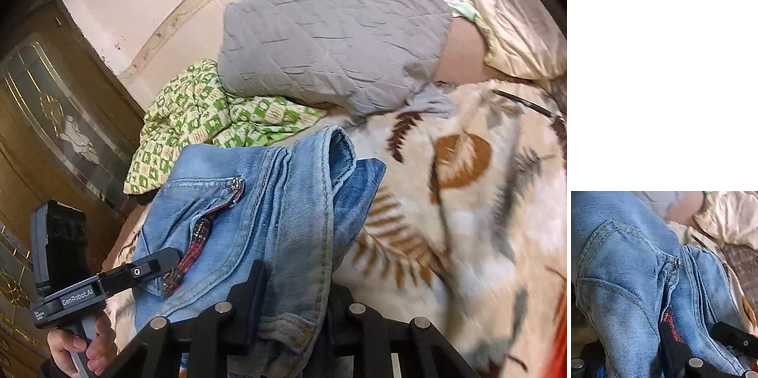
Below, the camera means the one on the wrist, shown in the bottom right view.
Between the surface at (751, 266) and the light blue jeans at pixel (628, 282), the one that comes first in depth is the light blue jeans at pixel (628, 282).
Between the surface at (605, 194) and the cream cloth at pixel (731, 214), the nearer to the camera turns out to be the surface at (605, 194).
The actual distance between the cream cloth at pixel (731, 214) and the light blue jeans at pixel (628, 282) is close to seven hundred sixty millimetres.
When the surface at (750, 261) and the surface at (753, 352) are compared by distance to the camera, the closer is the surface at (753, 352).
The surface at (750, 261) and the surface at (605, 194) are seven hundred twenty-nine millimetres apart.
